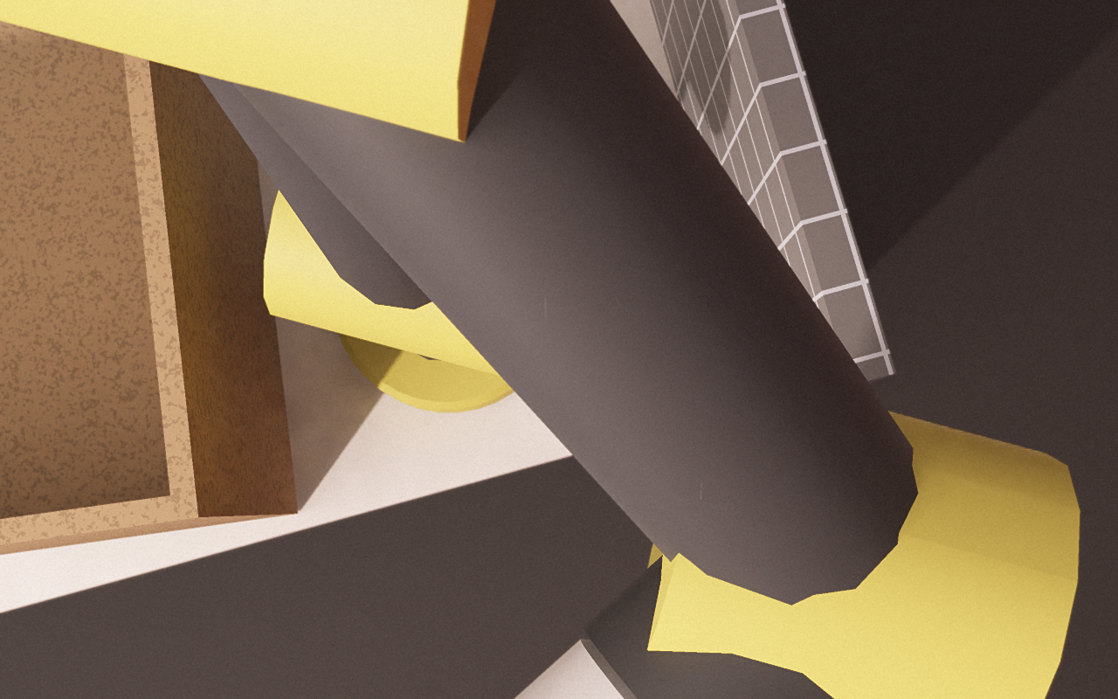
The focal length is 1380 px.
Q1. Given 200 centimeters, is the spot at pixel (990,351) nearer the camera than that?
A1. Yep.

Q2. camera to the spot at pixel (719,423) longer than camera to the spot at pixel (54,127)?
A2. Nope.

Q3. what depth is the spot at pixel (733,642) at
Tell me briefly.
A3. That's 37.2 centimeters.

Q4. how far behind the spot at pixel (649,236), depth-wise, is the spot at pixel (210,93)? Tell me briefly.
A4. About 40.0 centimeters.

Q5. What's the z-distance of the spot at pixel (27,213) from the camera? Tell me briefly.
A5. Roughly 79.4 centimeters.

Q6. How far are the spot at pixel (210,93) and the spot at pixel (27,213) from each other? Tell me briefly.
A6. Somewhere around 17.1 centimeters.

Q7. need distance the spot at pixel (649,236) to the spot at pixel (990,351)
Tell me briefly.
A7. Looks like 142.3 centimeters.

